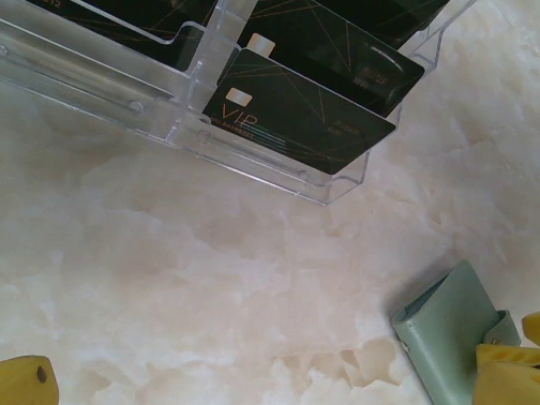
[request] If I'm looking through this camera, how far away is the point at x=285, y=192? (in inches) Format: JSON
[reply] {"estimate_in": 9.3}
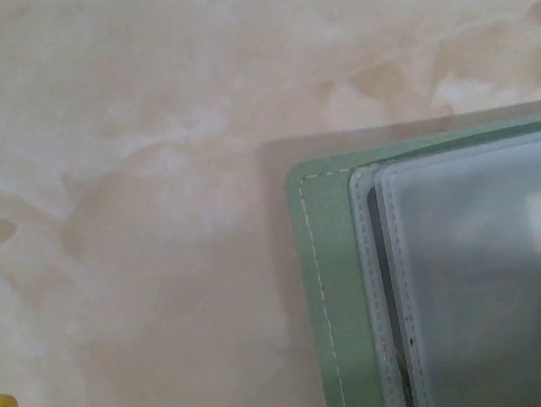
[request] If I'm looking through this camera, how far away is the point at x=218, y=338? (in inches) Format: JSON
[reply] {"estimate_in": 4.4}
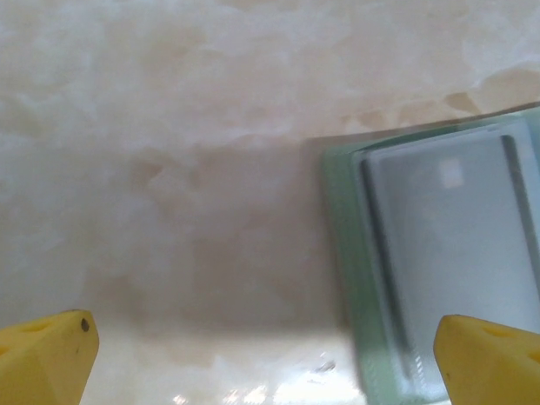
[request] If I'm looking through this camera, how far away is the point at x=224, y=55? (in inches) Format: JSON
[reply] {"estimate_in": 5.7}
